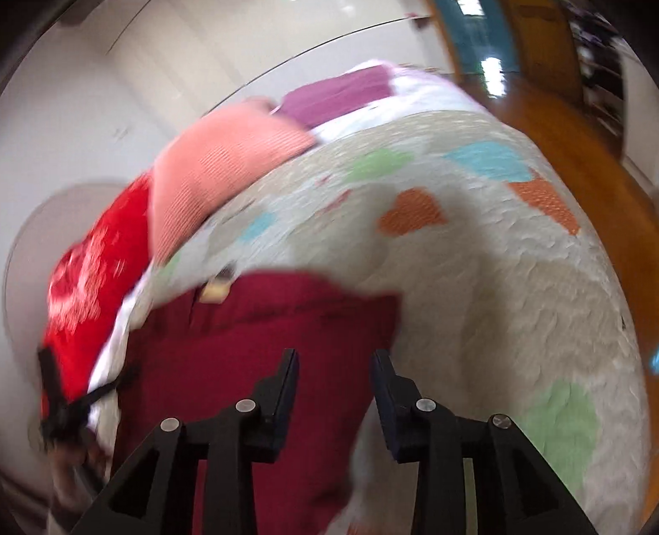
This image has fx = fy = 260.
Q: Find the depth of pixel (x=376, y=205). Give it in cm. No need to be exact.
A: That's 24 cm.
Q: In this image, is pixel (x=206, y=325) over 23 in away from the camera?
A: Nope.
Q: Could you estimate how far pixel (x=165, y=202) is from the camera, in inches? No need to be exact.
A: 17 in, roughly.
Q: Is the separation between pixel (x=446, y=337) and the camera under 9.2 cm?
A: Nope.
